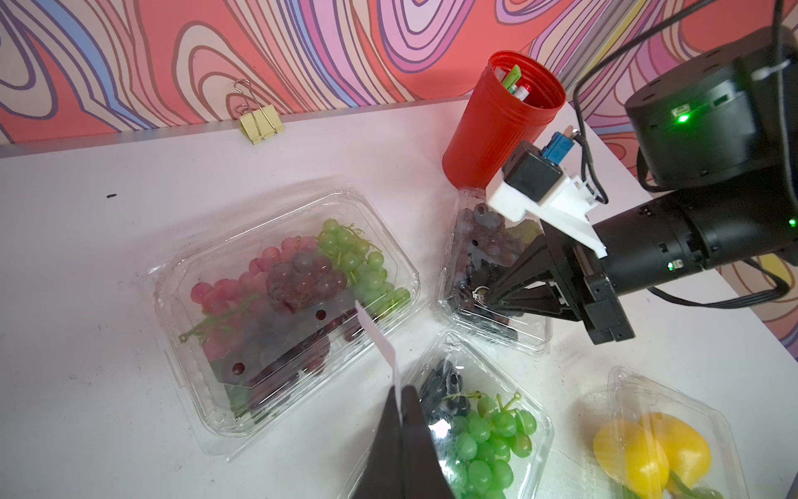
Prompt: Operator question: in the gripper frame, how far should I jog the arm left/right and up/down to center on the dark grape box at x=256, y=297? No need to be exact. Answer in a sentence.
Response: The alignment correction needed for the dark grape box at x=256, y=297 in the gripper's own frame is 13 centimeters to the left and 7 centimeters down.

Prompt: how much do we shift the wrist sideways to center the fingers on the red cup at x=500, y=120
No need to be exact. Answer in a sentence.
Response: Measured sideways from the fingers, the position of the red cup at x=500, y=120 is 12 centimeters to the right.

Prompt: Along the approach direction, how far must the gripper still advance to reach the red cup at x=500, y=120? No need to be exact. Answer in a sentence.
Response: Measured along the approach axis, the fingertips are short of the red cup at x=500, y=120 by 31 centimeters.

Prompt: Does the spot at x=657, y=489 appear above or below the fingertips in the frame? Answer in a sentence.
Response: The spot at x=657, y=489 appears below the fingertips in the frame.

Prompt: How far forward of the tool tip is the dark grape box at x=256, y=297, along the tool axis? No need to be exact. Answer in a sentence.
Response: Depth-wise, along the approach, the dark grape box at x=256, y=297 lies in front of the fingers by 14 centimeters.

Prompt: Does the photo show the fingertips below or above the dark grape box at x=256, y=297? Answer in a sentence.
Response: In the photo, the fingertips are below the dark grape box at x=256, y=297.

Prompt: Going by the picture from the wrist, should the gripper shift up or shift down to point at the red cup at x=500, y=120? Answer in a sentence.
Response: Pointing the TCP at the red cup at x=500, y=120 means moving it in the image up.

